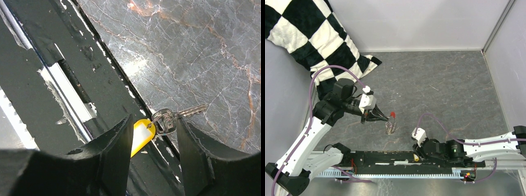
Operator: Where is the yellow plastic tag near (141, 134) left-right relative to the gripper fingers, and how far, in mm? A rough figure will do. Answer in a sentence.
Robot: The side-to-side move that centers the gripper on the yellow plastic tag near (141, 134) is 13 mm to the left.
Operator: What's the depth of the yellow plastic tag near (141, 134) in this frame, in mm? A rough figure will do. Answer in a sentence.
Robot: The picture puts the yellow plastic tag near (141, 134) at a depth of 169 mm.
